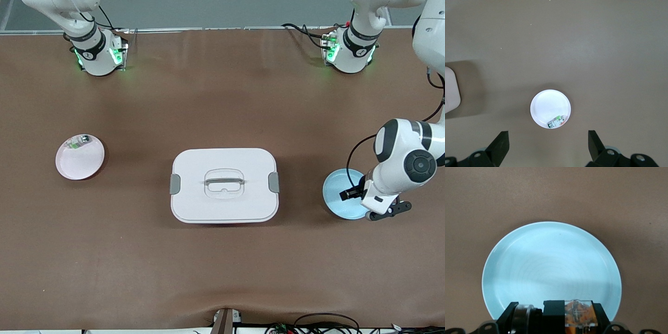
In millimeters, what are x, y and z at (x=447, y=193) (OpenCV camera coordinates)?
(-141, -74, 227)

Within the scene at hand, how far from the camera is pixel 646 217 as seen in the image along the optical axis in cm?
21.0

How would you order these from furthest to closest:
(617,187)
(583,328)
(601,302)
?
(601,302) → (617,187) → (583,328)

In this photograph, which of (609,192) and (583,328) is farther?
(609,192)

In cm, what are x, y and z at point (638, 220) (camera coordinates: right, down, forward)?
(10.7, -3.9, 21.2)

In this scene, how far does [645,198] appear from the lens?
0.21 meters

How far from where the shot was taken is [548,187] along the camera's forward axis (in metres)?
0.21

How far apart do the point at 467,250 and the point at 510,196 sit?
99 mm

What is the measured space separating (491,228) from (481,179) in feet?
0.20

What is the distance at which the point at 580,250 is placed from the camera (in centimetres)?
22.1

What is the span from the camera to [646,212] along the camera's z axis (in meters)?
0.21

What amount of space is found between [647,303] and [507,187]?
0.824 ft

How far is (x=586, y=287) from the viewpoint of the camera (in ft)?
0.76

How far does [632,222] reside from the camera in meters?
0.21

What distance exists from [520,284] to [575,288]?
0.08 meters

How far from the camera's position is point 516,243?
22.4 cm

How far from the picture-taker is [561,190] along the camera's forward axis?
213 mm

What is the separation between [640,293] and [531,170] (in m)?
0.22

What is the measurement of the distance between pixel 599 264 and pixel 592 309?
0.10m

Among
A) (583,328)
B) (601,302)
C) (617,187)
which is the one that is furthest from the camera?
(601,302)

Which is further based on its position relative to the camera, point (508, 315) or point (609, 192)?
point (609, 192)

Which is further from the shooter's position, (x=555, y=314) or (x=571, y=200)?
(x=571, y=200)

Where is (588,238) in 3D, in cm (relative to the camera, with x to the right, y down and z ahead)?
(4.0, -1.4, 20.9)
